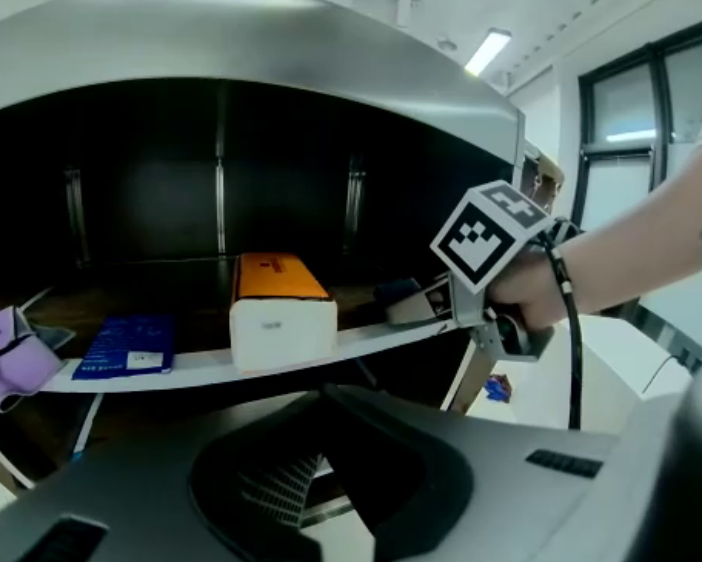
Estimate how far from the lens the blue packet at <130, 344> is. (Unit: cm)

16.9 centimetres

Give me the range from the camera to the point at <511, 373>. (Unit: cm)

140.4 centimetres

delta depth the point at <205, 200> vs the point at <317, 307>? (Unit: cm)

27.2 centimetres

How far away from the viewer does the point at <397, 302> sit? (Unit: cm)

28.6 centimetres

